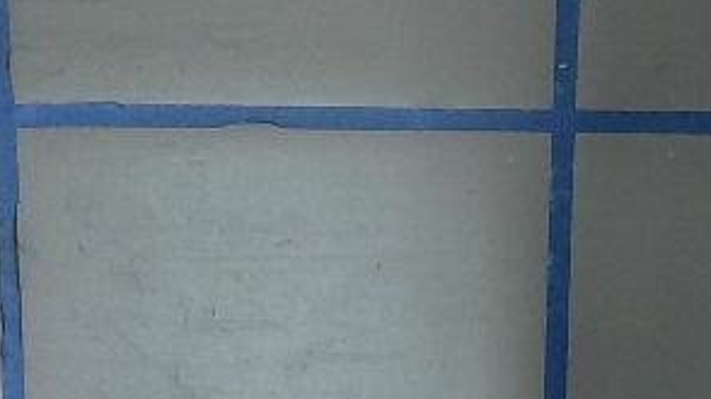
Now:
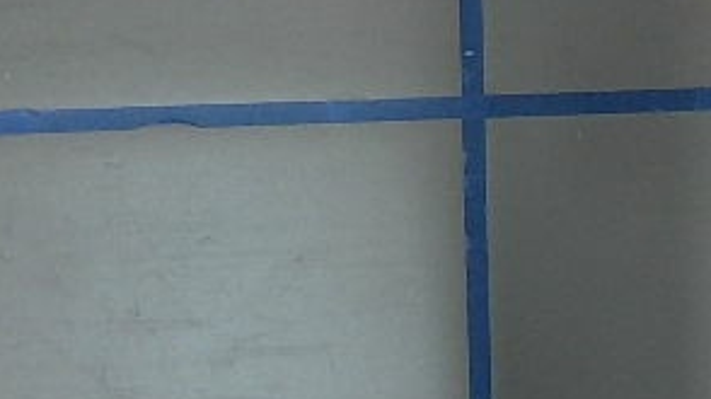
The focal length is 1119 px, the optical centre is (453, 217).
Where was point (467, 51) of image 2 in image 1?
[561, 65]
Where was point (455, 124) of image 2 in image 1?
[544, 138]
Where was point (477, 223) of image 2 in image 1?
[561, 239]
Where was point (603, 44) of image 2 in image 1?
[701, 63]
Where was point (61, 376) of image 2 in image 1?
[134, 371]
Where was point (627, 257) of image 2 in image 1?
out of view
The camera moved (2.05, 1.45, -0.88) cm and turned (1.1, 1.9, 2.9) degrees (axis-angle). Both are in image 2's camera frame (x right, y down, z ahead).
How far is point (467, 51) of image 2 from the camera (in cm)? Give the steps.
Same point in image 1: (561, 65)
Lens distortion: small
Without the rotation = (561, 65) rotated by (-1.1, -1.9, -2.9) degrees = (516, 83)
Disparity in x = 516 - 467 = 49 px
Pixels from centre = 516 - 453 = 63 px
Depth = (focal length * move right - pixels from centre * move ahead) / disparity = (1119 * 2.05 - 63 * (-0.88)) / 49 = (2293.95 - (-55.44)) / 49 = 2349.39 / 49 = 47.9 cm
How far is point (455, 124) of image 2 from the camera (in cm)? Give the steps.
Same point in image 1: (544, 138)
Lens distortion: small
Without the rotation = (544, 138) rotated by (-1.1, -1.9, -2.9) degrees = (503, 156)
Disparity in x = 503 - 455 = 48 px
Pixels from centre = 503 - 453 = 50 px
Depth = (focal length * move right - pixels from centre * move ahead) / disparity = (1119 * 2.05 - 50 * (-0.88)) / 48 = (2293.95 - (-44)) / 48 = 2337.95 / 48 = 48.7 cm
